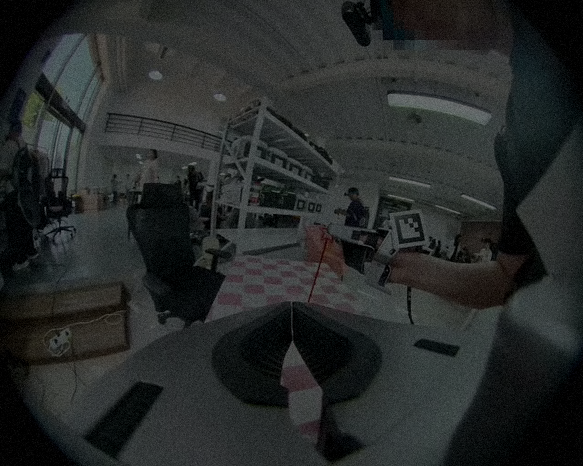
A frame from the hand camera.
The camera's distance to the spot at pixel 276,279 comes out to 647mm.
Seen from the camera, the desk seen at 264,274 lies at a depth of 673mm.
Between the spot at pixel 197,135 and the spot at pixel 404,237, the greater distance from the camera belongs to the spot at pixel 197,135.
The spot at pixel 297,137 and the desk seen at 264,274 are 1457mm apart.
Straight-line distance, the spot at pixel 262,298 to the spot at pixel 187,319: 582mm.
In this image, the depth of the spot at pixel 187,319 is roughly 628mm.
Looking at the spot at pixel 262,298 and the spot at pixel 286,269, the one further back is the spot at pixel 286,269.
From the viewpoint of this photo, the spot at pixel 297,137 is 1350mm away.
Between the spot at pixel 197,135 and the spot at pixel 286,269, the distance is 7680mm.
